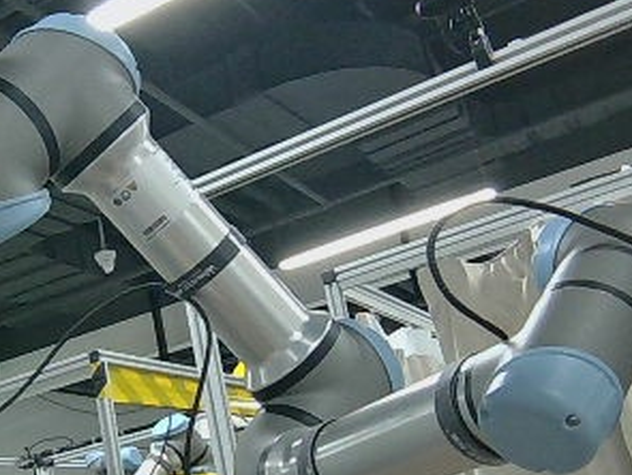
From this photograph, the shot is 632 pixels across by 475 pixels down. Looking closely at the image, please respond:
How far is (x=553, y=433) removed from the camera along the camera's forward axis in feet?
2.006

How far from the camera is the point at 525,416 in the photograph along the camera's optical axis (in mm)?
619

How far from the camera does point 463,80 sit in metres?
1.438

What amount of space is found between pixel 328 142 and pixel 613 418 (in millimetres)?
945

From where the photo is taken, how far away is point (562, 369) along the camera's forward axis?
2.014ft

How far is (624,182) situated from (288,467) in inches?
48.96

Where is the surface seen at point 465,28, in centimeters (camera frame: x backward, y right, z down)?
(-146.0, 20.3, -28.7)

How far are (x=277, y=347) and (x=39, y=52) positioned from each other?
0.354m

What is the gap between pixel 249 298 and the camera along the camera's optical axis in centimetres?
95.8

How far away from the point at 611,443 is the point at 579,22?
785 mm

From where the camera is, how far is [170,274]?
0.956 meters

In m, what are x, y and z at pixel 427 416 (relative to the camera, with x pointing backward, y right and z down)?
(-0.717, 0.079, 0.128)

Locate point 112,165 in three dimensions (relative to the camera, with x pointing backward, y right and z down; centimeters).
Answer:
(-90.0, -18.5, -6.6)

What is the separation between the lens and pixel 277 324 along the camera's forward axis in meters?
0.966

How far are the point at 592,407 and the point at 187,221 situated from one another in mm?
451

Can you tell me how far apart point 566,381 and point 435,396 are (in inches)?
4.91

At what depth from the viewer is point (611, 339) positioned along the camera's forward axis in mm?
634

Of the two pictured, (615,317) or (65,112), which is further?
(65,112)

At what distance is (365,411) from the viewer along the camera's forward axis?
0.791 meters
